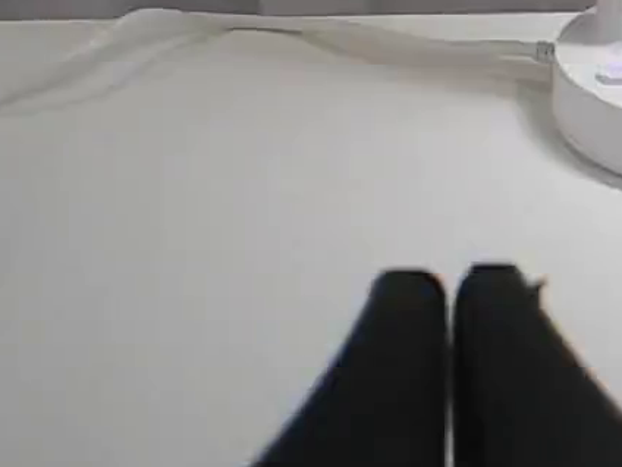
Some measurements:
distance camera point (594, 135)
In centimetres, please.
54.8 cm
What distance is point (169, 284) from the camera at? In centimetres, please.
50.6 cm
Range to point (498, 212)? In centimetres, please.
53.2 cm
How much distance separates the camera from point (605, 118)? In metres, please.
0.540 m
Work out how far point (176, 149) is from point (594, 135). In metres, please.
0.185 m
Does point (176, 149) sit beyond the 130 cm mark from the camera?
No
